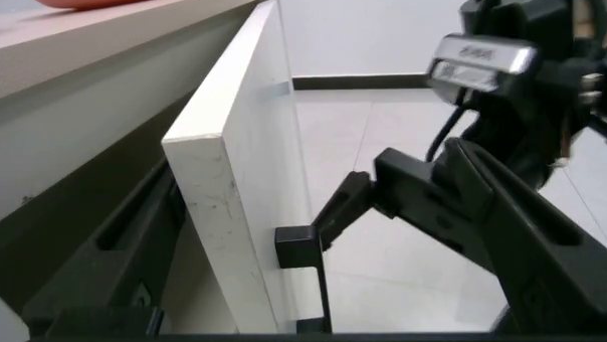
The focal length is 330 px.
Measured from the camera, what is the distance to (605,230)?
82.6cm

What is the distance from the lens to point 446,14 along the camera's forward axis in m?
1.45

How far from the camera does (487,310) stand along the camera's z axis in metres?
0.71

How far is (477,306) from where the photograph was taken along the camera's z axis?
0.72m
